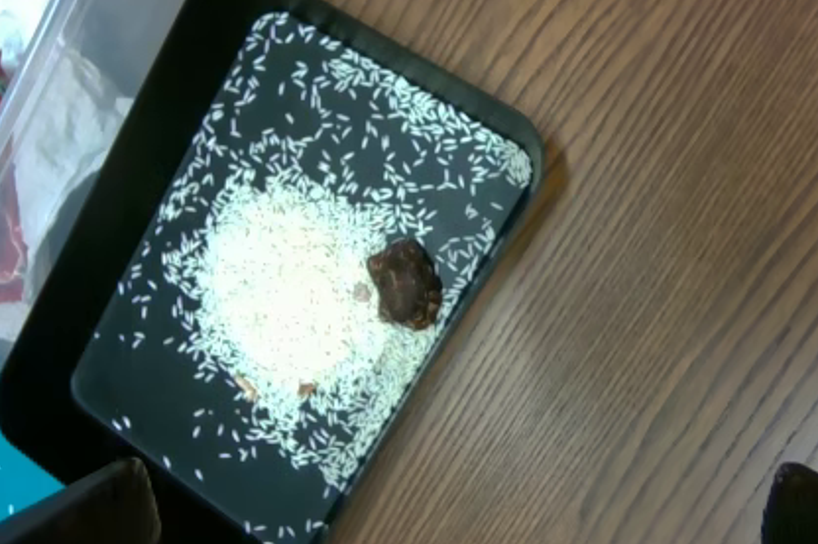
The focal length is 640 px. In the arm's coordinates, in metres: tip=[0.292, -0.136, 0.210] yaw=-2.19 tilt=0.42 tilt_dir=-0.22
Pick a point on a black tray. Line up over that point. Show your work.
Black tray: at (58, 429)
Where the gripper would land: (536, 314)
Offset right in the image ≈ -0.257 m
Offset up in the image ≈ -0.067 m
Image right, in the arm's axes = (cos(yaw), sin(yaw)) = (cos(-2.19), sin(-2.19)) = (-0.580, -0.814)
Image up, in the arm's axes = (-sin(yaw), cos(yaw)) = (0.814, -0.580)
Move = offset right × image right + offset up × image up = -0.257 × (-0.580, -0.814) + (-0.067) × (0.814, -0.580) = (0.095, 0.248) m
Goal = tip + move = (0.292, -0.136) + (0.095, 0.248) = (0.387, 0.112) m
Length of the move = √(0.095² + 0.248²) = 0.266 m
Lined up already (within 0.02 m)? 0.266 ≥ 0.02, so no
